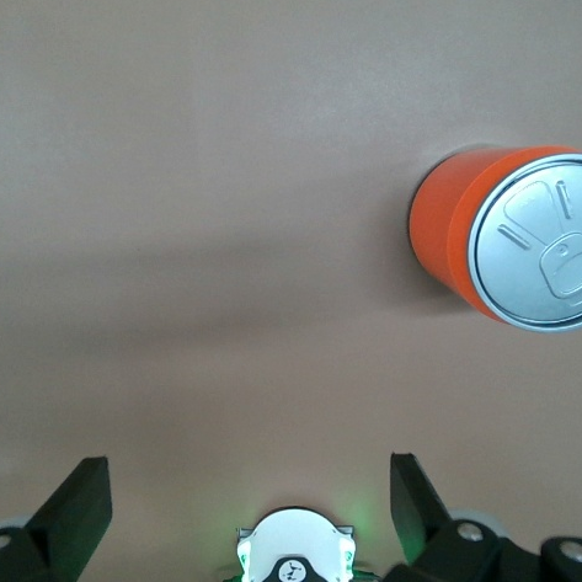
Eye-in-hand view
Aligning with the can seen at (538, 234). Lateral correction? Vertical correction?
(A) right 240 millimeters, then down 78 millimeters (B) left 240 millimeters, then up 78 millimeters (C) left 240 millimeters, then down 78 millimeters (D) right 240 millimeters, then up 78 millimeters
D

Looking at this photo, what's the depth of the can seen at (538, 234)?
(A) 420 millimeters (B) 1148 millimeters (C) 694 millimeters
A

